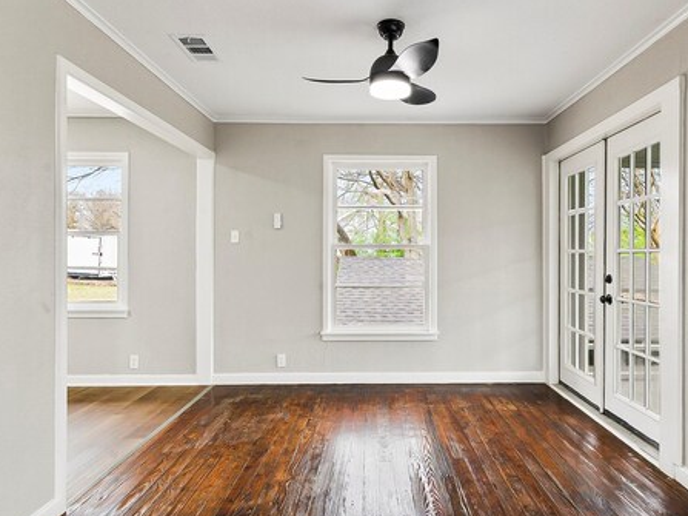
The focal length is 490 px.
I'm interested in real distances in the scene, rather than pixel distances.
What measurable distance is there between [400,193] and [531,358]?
204cm

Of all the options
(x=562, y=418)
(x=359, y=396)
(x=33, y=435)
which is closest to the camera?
(x=33, y=435)

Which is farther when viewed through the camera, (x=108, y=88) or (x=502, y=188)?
(x=502, y=188)

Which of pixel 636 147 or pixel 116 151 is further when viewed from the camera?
pixel 116 151

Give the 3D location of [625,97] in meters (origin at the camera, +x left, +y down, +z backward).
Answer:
(-1.87, -1.06, -3.13)

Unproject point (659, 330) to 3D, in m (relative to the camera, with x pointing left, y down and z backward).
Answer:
(-1.88, 0.43, -2.75)

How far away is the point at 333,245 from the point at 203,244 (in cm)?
120

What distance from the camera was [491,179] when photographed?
4635 mm

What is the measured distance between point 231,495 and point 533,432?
205 centimetres

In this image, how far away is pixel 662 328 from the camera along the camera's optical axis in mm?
2676

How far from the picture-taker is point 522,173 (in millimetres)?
4628

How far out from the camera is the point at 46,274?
238 cm

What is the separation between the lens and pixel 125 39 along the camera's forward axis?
307cm

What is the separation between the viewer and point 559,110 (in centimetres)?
423

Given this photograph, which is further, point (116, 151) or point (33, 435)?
point (116, 151)

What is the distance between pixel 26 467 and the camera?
2.22 metres

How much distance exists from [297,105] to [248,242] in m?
1.34

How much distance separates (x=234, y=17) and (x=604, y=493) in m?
3.21

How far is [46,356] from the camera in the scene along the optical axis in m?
2.36

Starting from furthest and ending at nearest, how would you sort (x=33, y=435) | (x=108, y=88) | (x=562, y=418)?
1. (x=562, y=418)
2. (x=108, y=88)
3. (x=33, y=435)

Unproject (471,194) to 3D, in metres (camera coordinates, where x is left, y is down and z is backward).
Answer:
(-1.24, -0.60, -4.63)

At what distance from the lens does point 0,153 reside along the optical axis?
6.99 feet

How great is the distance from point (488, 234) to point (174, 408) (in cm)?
317
